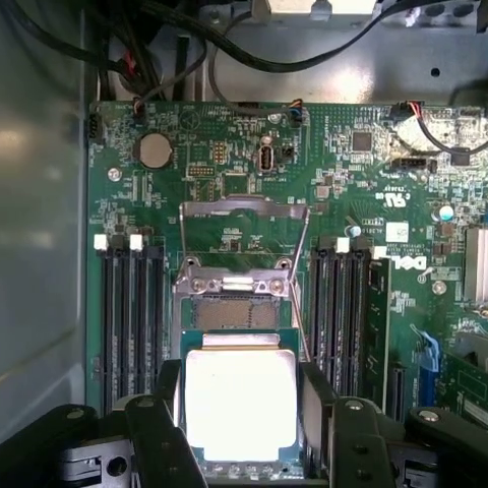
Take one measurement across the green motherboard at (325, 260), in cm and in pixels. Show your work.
Physical span ≈ 22.6 cm
Edges: (86, 255), (464, 264)
Apparent span = sqrt((464 - 86)^2 + (264 - 255)^2) = 378 px
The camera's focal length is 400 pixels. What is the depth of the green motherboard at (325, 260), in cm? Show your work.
Distance = focal length * physical span / apparent span = 400 * 22.6 / 378 = 23.9 cm
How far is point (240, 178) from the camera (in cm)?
23.8
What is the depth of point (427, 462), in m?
0.090
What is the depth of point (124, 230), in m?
0.241
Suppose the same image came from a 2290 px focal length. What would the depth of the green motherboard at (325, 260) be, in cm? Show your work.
Distance = focal length * physical span / apparent span = 2290 * 22.6 / 378 = 136.9 cm
